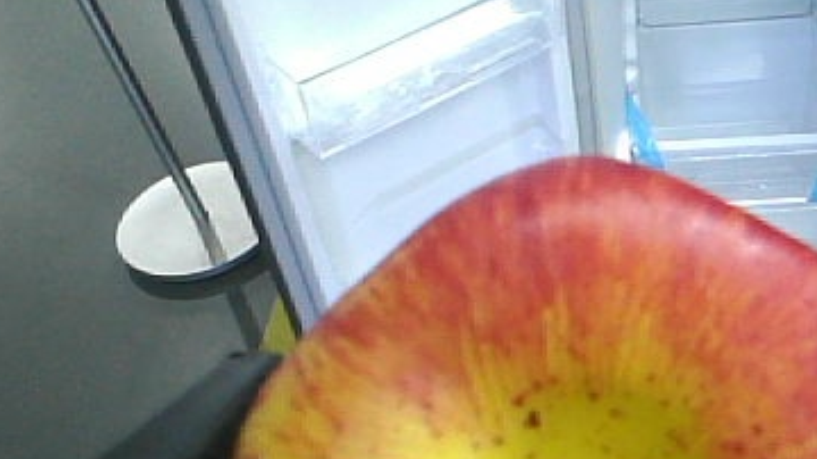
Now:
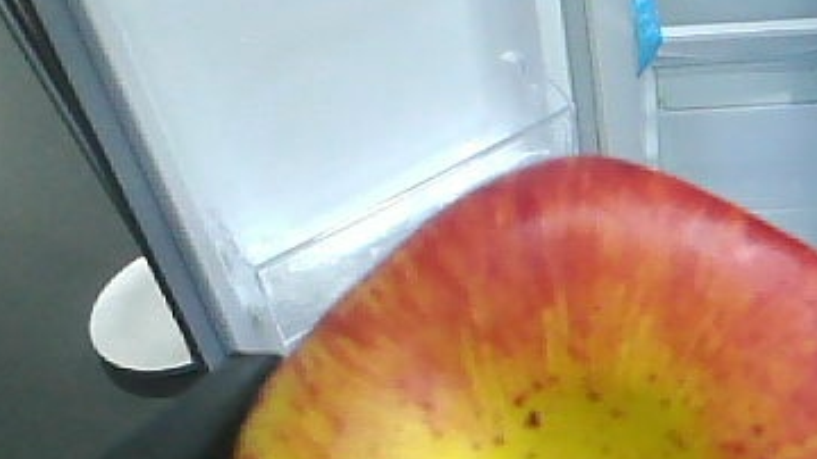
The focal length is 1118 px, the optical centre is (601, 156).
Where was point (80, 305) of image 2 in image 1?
[105, 226]
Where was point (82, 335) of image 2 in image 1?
[108, 250]
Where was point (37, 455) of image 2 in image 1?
[72, 349]
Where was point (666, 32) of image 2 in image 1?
out of view
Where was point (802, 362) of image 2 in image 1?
moved
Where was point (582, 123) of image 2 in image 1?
out of view
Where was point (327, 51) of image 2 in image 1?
out of view
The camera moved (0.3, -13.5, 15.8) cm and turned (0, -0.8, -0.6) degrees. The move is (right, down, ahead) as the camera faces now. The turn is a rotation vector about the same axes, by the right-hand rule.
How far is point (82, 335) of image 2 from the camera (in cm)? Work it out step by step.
In image 1: (108, 250)
Lens distortion: small
Without the rotation = (108, 250) rotated by (0, 0.8, 0.6) degrees = (126, 244)
Shift in y = 244 − 335 = -91 px
Pixels from centre = 244 − 156 = 88 px
Depth = (focal length × move down − pixels from centre × move ahead) ÷ shift = (1118 × (-13.5) − 88 × 15.8) ÷ (-91) = (-15093 − 1390.4) ÷ (-91) = -16483.4 ÷ (-91) = 181.1 cm
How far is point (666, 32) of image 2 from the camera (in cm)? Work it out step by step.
In image 1: out of view, so can't triangulate
Depth by eye ≈ 118.5 cm
